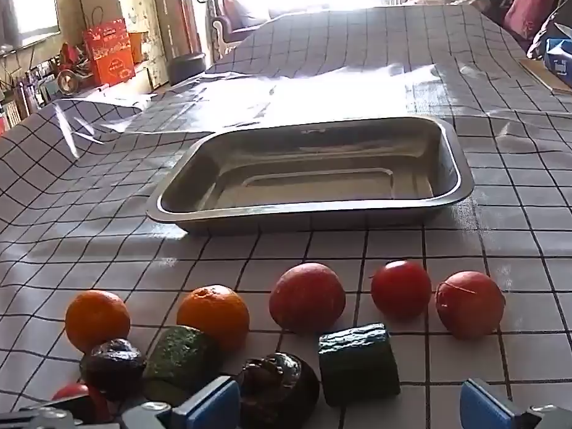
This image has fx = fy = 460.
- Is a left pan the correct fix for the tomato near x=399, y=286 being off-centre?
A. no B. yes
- A
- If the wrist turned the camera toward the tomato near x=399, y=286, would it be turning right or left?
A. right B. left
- A
